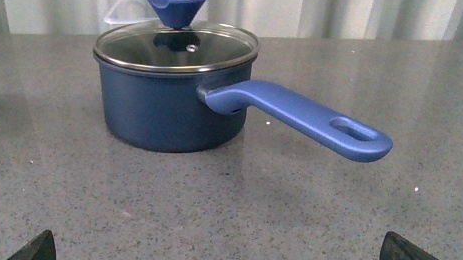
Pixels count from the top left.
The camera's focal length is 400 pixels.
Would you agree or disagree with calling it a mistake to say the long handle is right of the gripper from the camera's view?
Disagree.
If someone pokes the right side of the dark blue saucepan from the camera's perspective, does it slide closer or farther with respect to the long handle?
Farther.
